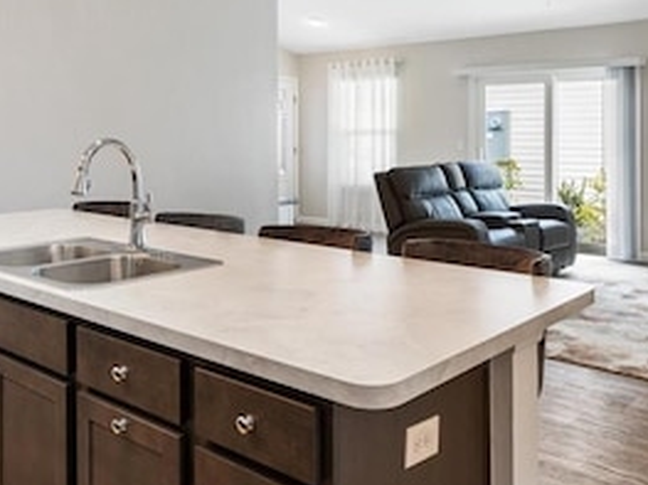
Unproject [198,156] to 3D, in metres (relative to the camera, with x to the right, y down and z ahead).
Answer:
(-0.94, -0.65, 5.52)

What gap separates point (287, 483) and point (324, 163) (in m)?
8.96

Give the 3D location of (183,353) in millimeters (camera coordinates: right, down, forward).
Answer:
(-297, 225, 1613)

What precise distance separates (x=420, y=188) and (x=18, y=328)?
4828 millimetres

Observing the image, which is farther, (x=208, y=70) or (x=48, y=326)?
(x=208, y=70)

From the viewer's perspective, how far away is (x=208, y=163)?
18.4 ft

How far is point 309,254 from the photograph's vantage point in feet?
8.30

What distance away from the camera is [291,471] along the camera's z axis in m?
1.44

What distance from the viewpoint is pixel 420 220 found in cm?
626

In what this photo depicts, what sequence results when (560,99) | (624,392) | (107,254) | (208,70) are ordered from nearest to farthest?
(107,254) < (624,392) < (208,70) < (560,99)

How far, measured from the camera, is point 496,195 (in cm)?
753

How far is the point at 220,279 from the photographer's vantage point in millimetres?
2113

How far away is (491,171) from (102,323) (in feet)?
20.9

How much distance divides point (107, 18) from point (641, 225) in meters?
5.62

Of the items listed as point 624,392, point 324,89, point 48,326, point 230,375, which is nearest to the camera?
point 230,375

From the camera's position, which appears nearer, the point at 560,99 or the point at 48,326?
the point at 48,326

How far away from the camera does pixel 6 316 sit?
2.09 metres

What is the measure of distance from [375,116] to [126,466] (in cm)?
821

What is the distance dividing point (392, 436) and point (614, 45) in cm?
723

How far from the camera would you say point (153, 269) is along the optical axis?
2.48 metres

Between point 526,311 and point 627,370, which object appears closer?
point 526,311

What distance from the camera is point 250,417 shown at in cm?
149

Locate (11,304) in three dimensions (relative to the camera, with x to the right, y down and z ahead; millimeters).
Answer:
(-864, 165, 2075)
